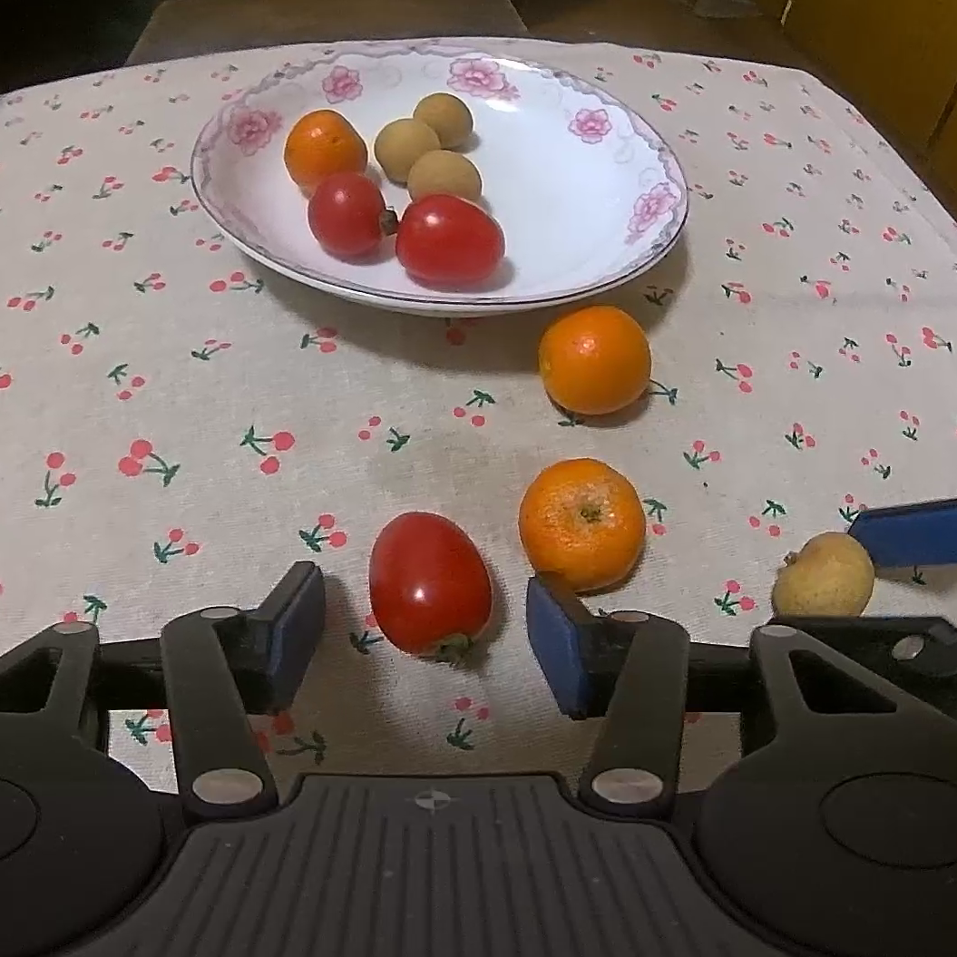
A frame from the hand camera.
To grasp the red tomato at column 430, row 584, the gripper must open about 1.1 inches.
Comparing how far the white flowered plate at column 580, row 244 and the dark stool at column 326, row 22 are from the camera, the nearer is the white flowered plate.
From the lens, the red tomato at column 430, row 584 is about 5.7 inches away.
